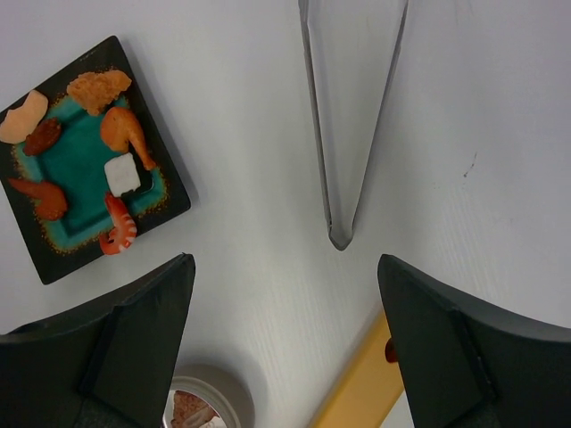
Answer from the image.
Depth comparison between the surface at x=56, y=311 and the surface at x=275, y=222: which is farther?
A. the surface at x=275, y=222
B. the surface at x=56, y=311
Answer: B
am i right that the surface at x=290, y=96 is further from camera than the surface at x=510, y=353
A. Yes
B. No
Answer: A
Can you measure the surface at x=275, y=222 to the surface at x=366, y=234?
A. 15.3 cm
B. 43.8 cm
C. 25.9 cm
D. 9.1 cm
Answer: D
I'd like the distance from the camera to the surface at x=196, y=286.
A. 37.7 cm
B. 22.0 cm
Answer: A
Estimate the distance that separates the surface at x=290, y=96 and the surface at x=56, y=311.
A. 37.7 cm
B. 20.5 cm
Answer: A
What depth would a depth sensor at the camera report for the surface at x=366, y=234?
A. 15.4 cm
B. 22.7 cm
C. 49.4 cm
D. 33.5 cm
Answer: D
